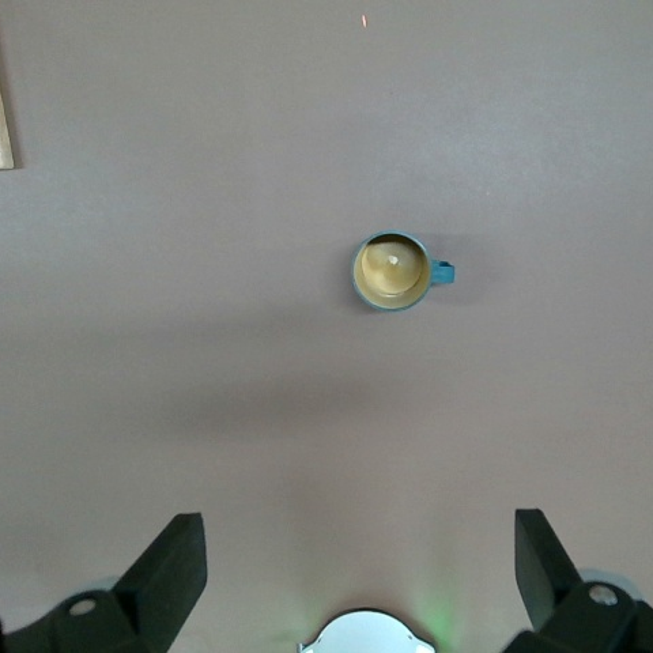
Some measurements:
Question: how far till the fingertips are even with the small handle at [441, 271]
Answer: 43.5 centimetres

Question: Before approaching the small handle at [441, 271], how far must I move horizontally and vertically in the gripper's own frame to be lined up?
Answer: right by 6.6 centimetres / up by 7.4 centimetres

